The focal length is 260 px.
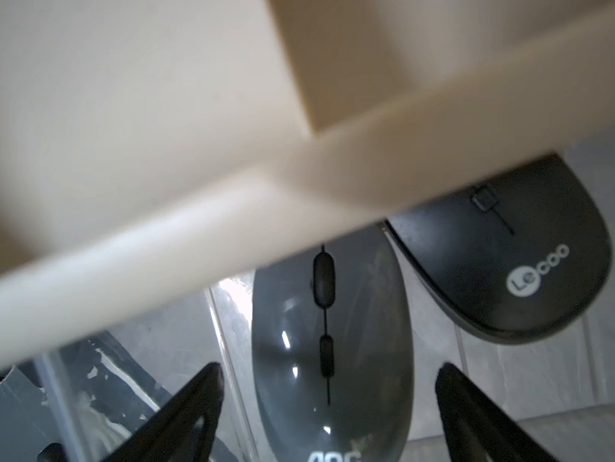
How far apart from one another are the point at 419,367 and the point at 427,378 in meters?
0.014

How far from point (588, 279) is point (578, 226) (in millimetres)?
16

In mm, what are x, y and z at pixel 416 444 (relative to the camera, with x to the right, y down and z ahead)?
(119, 215, 271)

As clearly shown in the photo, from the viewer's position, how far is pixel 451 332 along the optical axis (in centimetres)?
26.1

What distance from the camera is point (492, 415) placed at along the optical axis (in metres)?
0.065

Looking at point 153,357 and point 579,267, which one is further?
point 153,357

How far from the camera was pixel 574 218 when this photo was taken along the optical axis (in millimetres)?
73

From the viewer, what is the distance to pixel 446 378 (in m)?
0.086

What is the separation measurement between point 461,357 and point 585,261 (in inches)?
9.19

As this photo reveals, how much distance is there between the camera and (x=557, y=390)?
0.244 metres

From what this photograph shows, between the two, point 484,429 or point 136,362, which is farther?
point 136,362

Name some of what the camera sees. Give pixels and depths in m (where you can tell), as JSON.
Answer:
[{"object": "glossy dark grey oval mouse", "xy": [359, 320]}, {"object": "clear plastic drawer", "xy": [228, 339]}, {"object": "matte black logo-marked mouse", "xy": [512, 260], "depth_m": 0.076}]

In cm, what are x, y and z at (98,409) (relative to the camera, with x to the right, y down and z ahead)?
(-25.0, 20.1, 33.5)

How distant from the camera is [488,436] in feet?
0.208

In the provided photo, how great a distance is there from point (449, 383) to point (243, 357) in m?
0.265

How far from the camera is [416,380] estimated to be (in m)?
0.268

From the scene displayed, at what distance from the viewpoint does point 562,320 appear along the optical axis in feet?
0.246

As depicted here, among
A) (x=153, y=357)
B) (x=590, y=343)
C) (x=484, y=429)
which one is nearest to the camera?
(x=484, y=429)
